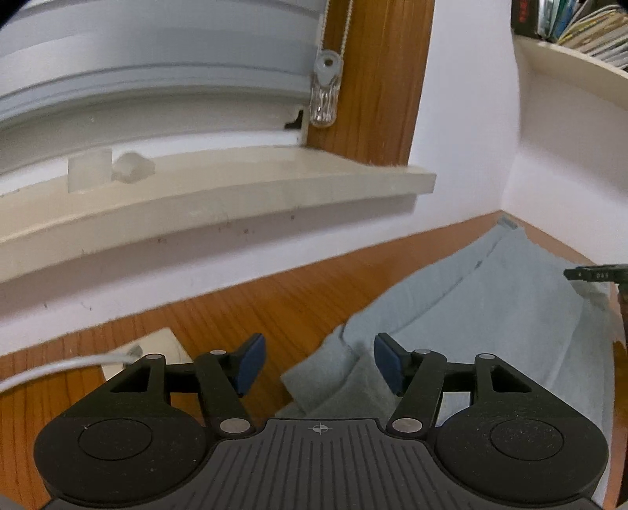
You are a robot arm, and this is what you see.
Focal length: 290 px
The surface at (438, 153) and the surface at (408, 111) sit about 133 mm from each other.
The distance between the camera and the surface at (408, 111) comes out to 294 mm.
The camera is separated from the surface at (253, 120) by 303 mm.
The surface at (347, 332) has a depth from the camera of 227 mm.
Along the camera's viewing axis, the surface at (497, 473) is 38 mm out.
Of the surface at (438, 153) and the surface at (389, 295), the one sitting further away is the surface at (438, 153).
Measured point to point, the surface at (253, 120) and the surface at (331, 107) are 90 mm apart.
